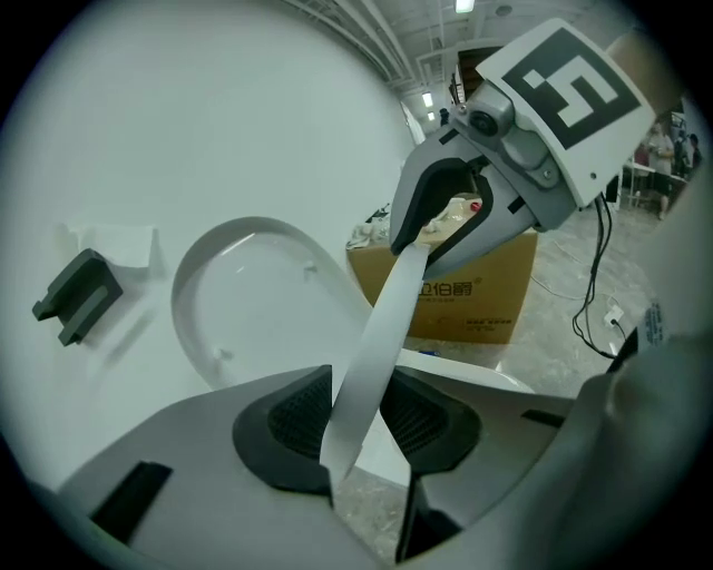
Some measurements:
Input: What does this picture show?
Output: A gripper in the foreground and a second gripper with a black and white marker both hold a long white object above a white surface, with an oval white tray and a cardboard box nearby.
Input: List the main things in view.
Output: Two grippers, long white object, oval white tray, dark grey bracket-like piece, cardboard box, black cables, people
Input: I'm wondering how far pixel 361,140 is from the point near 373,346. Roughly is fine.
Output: 141 cm
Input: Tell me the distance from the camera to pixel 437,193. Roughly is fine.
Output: 13 cm
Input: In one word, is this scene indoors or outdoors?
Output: Indoors
